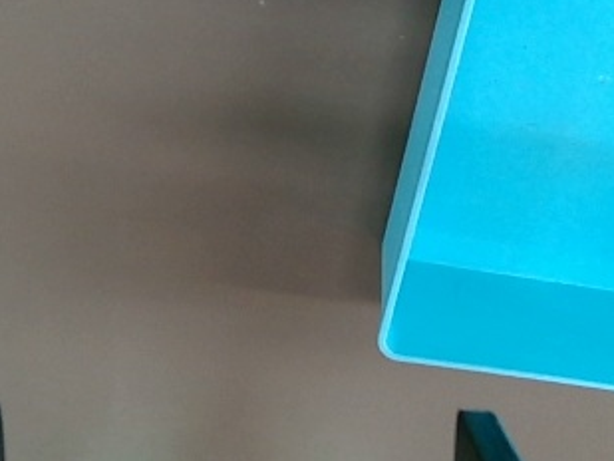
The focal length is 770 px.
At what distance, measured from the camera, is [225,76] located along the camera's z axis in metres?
0.48

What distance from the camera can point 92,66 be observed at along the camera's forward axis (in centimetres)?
47.8

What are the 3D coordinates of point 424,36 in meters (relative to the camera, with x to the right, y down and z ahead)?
(0.072, -0.120, 0.467)

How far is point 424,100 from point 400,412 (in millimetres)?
272

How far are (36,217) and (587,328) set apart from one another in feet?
1.24

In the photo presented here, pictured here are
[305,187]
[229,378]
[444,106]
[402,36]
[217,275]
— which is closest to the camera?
[444,106]

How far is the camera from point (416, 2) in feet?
1.50

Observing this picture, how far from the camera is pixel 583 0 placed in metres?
0.45

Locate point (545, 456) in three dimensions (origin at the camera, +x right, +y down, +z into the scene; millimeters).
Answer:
(189, 178, 637)

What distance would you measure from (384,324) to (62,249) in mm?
240

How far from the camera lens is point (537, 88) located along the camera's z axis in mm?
482

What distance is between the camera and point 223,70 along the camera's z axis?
47.8 centimetres

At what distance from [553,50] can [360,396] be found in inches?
11.66

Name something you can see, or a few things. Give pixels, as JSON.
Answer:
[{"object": "bin", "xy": [438, 150]}]

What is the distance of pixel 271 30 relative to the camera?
0.47m

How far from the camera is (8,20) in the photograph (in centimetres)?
46.3

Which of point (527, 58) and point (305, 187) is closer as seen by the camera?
point (527, 58)

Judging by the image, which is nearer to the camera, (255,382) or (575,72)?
(575,72)
